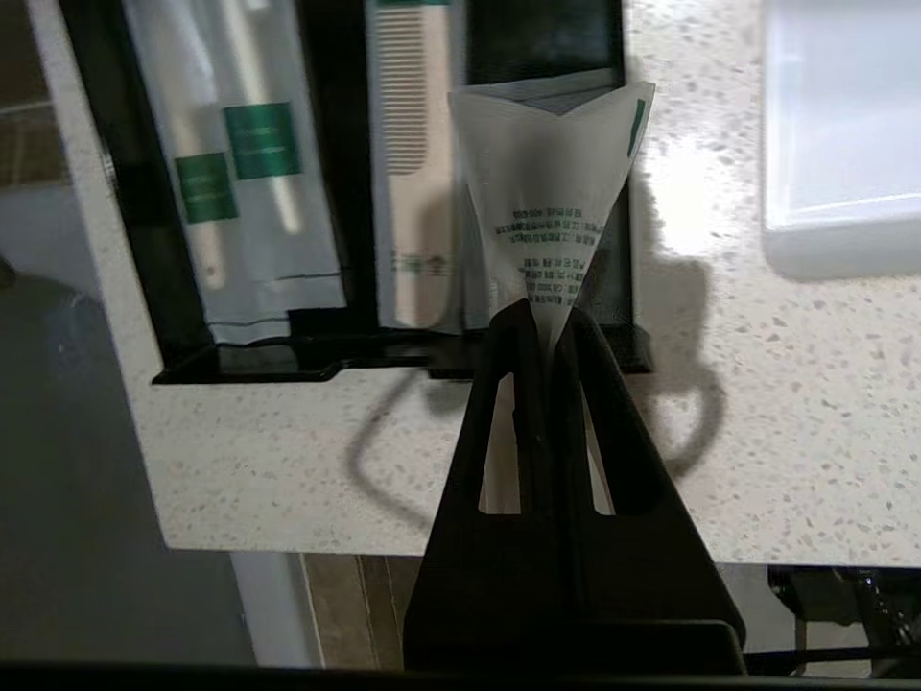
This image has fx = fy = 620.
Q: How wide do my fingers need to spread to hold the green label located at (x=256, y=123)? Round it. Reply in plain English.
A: Side to side, the width of the green label located at (x=256, y=123) is about 3 centimetres.
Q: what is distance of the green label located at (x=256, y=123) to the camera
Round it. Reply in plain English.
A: The green label located at (x=256, y=123) lies at roughly 25 centimetres from the camera.
